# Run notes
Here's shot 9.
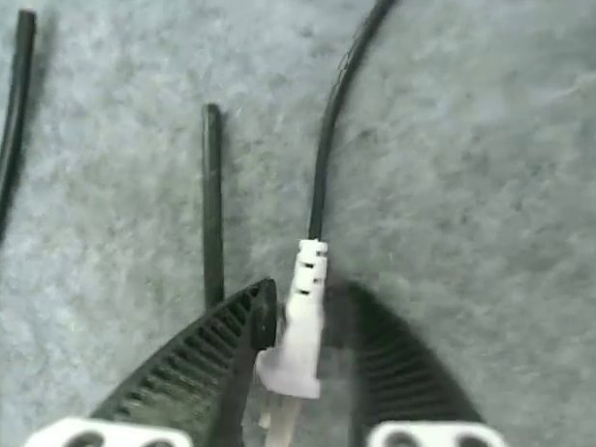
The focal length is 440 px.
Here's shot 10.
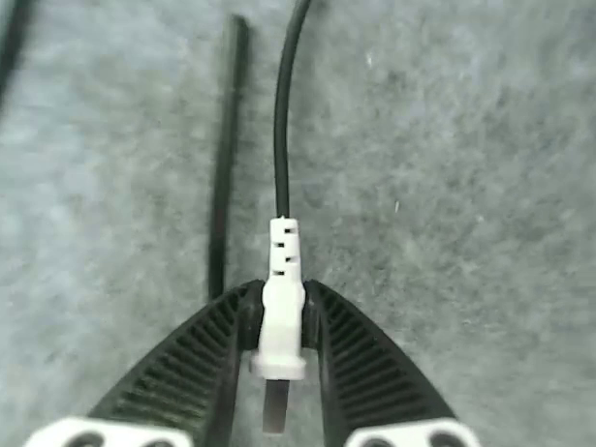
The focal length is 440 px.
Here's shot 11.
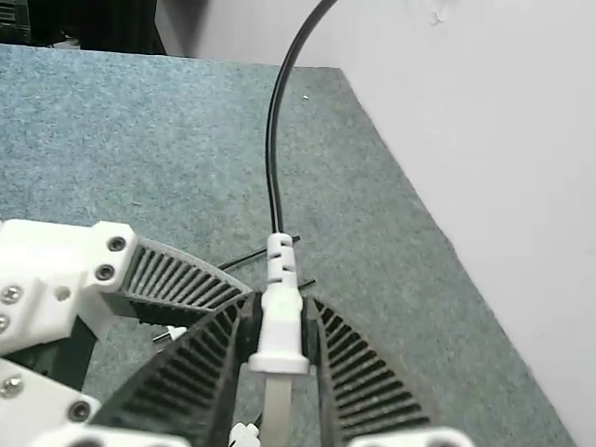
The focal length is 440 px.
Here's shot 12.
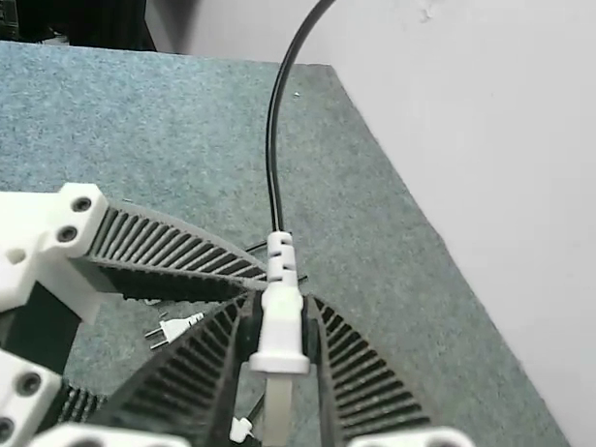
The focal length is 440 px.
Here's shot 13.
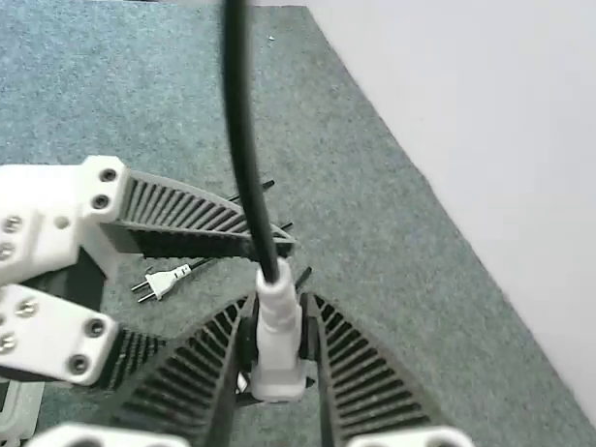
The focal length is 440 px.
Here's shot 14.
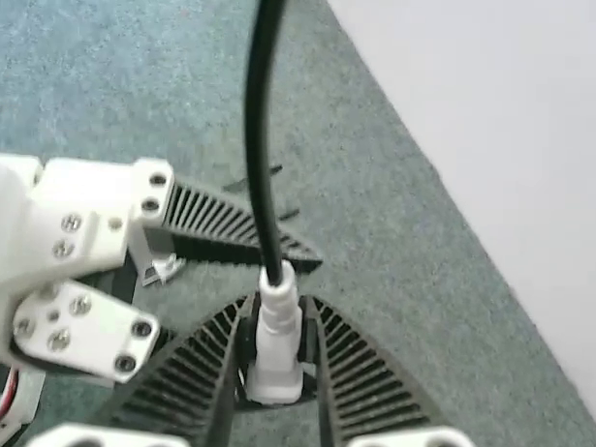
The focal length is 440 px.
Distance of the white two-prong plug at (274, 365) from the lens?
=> approximately 13 cm
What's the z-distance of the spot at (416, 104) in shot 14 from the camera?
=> approximately 61 cm
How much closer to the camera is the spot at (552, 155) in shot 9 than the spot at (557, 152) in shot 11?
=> 35 cm
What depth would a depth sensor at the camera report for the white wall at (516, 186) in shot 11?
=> approximately 52 cm
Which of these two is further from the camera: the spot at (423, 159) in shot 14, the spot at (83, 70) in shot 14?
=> the spot at (423, 159) in shot 14
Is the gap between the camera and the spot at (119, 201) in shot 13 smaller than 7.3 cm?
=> no
